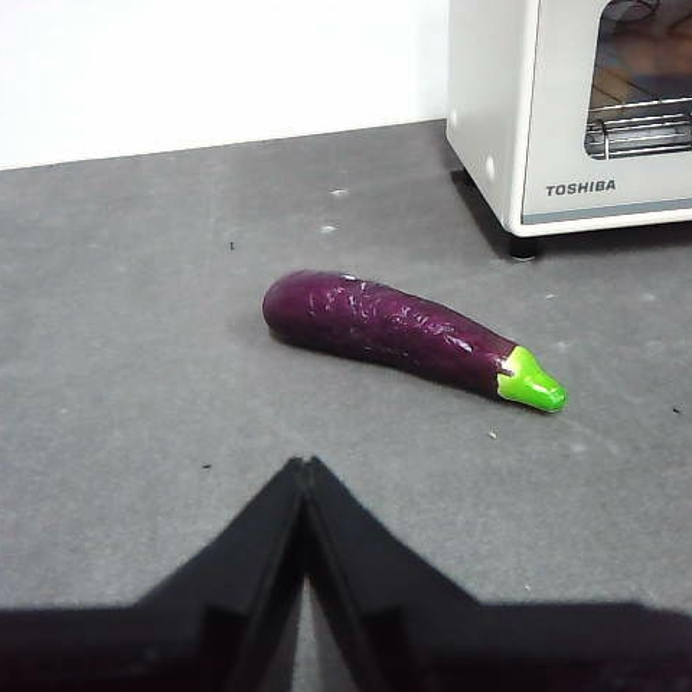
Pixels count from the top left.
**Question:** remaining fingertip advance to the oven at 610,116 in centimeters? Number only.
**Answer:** 28.5

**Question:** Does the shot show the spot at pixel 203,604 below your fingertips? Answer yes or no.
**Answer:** Yes.

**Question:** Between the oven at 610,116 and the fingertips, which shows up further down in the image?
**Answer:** The fingertips.

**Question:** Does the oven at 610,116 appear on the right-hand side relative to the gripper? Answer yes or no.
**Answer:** Yes.

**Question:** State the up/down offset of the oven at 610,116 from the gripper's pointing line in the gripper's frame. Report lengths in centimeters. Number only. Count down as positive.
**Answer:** -6.3

